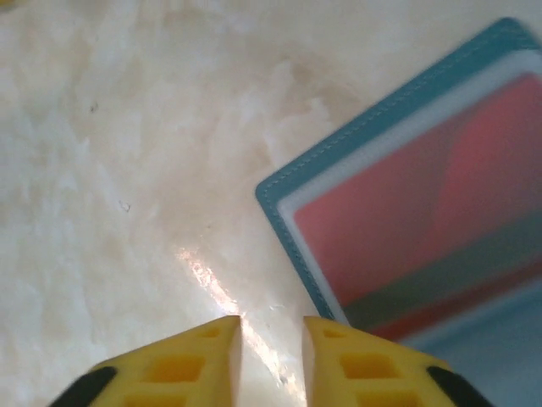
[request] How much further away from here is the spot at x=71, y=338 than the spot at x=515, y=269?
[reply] 0.063 m
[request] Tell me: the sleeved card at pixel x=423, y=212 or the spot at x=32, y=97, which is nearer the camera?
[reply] the sleeved card at pixel x=423, y=212
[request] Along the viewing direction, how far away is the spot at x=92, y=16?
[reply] 0.179 m
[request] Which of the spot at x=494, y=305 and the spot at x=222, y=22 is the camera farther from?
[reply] the spot at x=222, y=22
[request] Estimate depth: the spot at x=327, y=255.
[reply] 0.123 m
